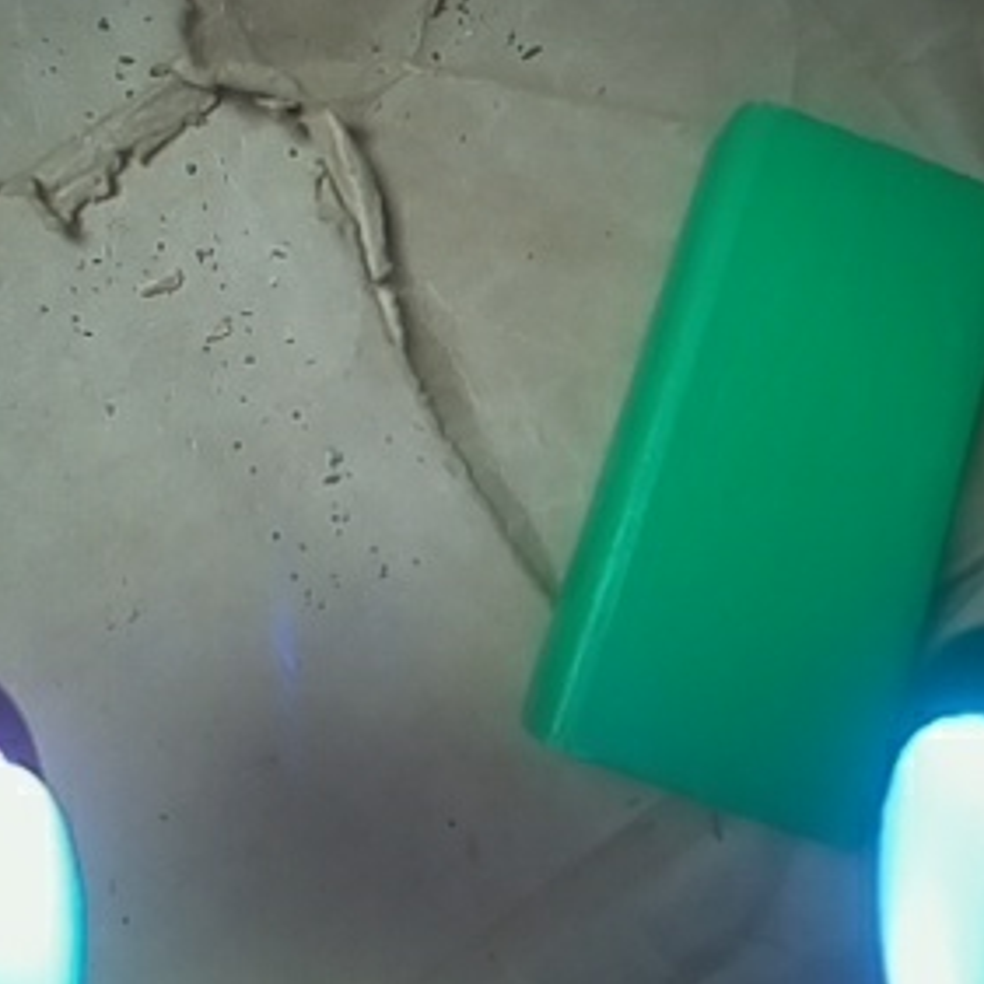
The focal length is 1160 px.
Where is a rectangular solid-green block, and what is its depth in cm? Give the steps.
Position in the image: (761, 544)
Edges: (689, 791), (890, 150)
Span in the image = sqrt((890 - 689)^2 + (791 - 150)^2) = 672 px
Actual span ≈ 6.8 cm
Distance from the camera = focal length * actual span / span in the image = 1160 * 6.8 / 672 = 11.7 cm
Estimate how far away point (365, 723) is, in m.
0.12
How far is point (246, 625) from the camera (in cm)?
12.0
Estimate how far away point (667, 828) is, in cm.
11.8
